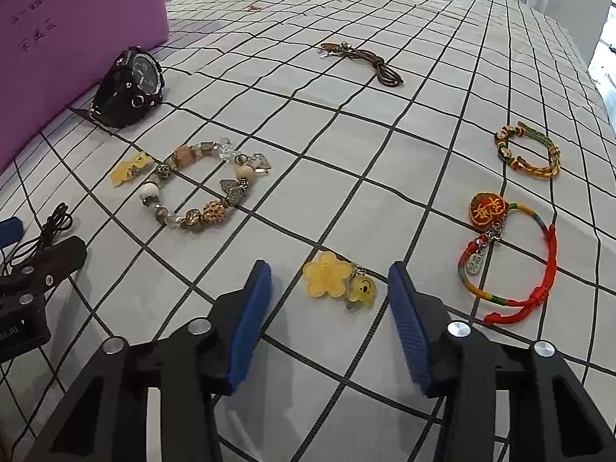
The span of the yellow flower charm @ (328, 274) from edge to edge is 2.1 centimetres.
